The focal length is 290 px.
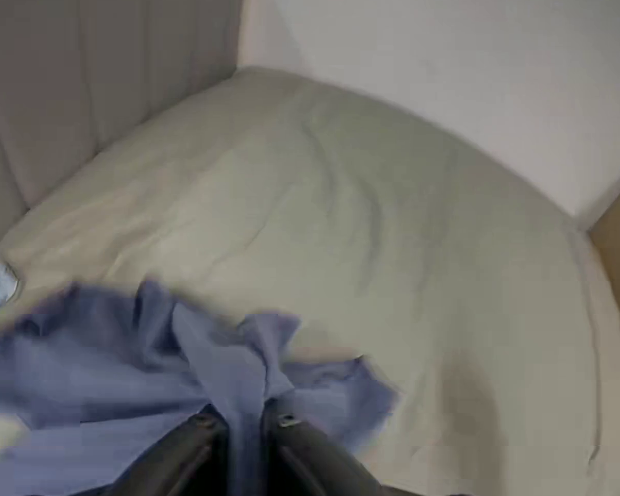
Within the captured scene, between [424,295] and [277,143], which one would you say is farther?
[277,143]

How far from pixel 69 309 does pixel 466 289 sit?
1.658ft

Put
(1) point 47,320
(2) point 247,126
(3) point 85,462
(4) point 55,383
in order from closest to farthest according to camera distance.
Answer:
(3) point 85,462, (4) point 55,383, (1) point 47,320, (2) point 247,126

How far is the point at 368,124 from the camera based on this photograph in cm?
69.8

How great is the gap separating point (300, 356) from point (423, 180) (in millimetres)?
461

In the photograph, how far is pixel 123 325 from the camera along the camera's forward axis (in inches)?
9.01

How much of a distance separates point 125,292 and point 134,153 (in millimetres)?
288

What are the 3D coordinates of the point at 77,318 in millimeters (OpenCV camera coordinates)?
(-221, 64, 214)

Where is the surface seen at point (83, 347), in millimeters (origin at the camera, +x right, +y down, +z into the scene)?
(-198, 86, 194)

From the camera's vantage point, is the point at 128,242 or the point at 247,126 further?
the point at 247,126

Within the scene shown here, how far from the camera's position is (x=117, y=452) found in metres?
0.15

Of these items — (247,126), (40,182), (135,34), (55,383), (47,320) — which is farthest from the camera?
(247,126)

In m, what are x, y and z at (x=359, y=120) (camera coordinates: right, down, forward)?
(0.136, -0.322, 0.705)

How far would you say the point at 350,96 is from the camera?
83.9cm

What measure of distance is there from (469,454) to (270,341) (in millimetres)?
259

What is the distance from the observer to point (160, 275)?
0.28 m

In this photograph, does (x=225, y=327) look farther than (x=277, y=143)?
No

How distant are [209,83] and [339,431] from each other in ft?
2.73

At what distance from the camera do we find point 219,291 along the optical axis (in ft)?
0.95

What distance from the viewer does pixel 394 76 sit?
2.702ft

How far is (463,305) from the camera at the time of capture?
37.8 cm

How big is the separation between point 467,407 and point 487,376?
60 mm

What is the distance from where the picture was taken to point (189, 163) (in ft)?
1.40
